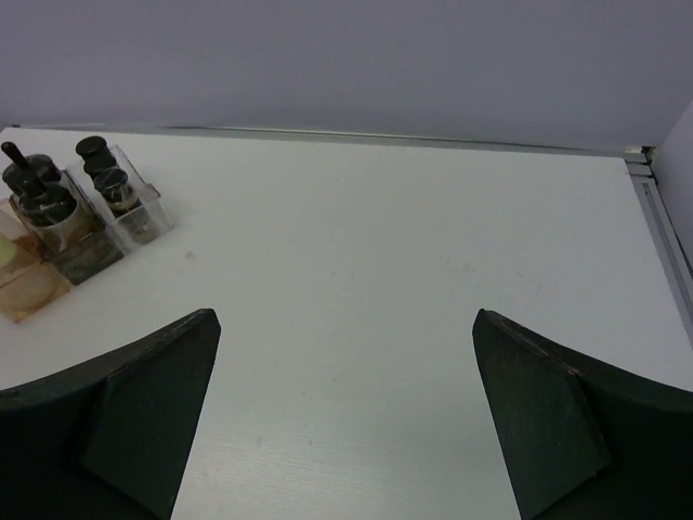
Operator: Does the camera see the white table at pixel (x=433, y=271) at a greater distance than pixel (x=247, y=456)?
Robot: Yep
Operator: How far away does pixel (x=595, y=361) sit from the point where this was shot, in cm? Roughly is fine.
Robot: 9
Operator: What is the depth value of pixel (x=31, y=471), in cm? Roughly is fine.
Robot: 6
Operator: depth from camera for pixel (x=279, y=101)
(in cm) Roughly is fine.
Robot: 72
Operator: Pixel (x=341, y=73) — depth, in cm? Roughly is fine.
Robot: 65
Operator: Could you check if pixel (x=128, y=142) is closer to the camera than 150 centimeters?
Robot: Yep
